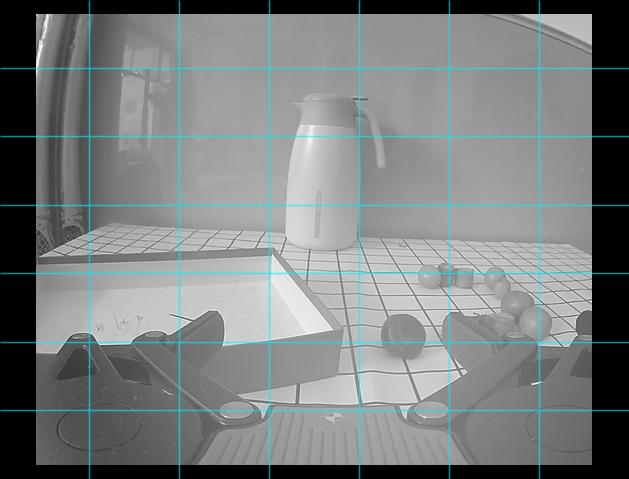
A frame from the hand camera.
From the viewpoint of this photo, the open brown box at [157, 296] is 14.5 in away.
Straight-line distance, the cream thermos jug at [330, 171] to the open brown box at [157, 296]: 13.3 in.
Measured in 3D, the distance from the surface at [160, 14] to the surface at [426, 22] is 24.3 in.
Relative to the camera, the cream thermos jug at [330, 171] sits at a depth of 21.7 in.
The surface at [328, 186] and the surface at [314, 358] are 14.0 in apart.
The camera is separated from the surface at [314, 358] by 9.9 in.
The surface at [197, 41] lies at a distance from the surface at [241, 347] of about 26.8 in.
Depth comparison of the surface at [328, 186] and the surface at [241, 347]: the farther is the surface at [328, 186].
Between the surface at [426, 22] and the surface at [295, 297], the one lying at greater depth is the surface at [426, 22].
